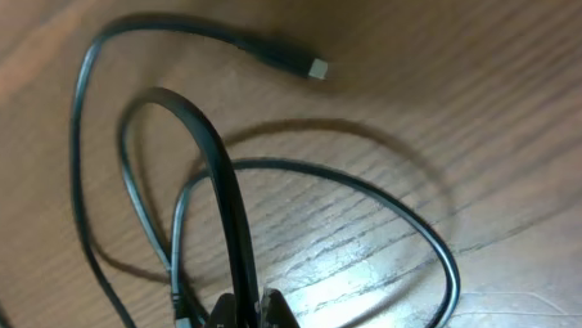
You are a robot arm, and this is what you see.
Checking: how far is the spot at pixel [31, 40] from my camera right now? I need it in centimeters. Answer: 18.9 cm or so.
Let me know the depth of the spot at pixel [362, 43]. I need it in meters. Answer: About 0.164 m from the camera.
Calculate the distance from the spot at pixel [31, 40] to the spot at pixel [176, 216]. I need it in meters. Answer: 0.110 m or so.
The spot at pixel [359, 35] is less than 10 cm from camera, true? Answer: no
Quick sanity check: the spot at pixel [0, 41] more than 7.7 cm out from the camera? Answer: yes
